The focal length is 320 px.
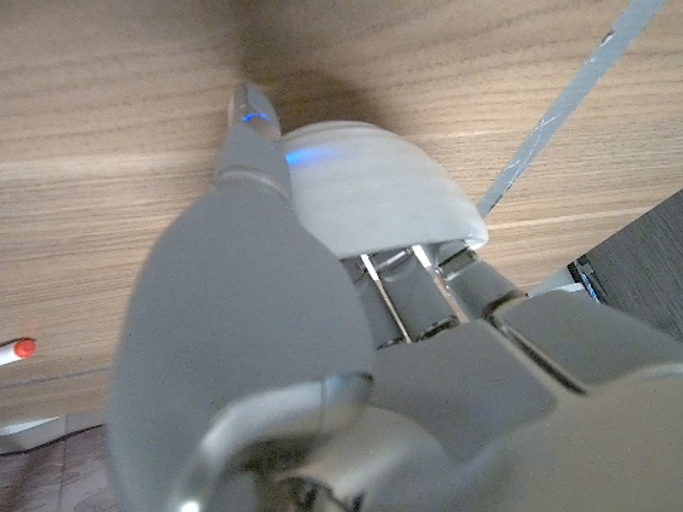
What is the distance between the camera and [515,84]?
17.6 centimetres

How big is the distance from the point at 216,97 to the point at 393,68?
83 millimetres

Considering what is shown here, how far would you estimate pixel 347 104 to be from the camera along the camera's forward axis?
0.164 meters

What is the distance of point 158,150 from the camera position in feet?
0.535

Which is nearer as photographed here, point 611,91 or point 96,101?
point 96,101

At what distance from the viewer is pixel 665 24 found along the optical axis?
16.5cm

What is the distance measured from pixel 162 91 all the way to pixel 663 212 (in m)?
1.893

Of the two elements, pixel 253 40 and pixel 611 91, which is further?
pixel 611 91

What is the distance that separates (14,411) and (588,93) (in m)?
0.848

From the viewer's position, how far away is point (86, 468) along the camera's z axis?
22.77 inches

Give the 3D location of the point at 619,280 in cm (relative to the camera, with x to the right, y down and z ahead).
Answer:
(134.8, 11.5, 155.7)

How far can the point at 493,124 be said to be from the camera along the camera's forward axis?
0.196 metres

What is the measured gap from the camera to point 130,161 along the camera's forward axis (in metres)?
0.165

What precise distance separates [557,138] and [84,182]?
0.952 ft

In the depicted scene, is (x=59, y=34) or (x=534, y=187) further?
(x=534, y=187)

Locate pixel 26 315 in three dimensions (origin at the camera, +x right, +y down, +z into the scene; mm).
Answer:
(-279, 48, 270)

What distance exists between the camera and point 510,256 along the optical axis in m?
0.376

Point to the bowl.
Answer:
(367, 185)
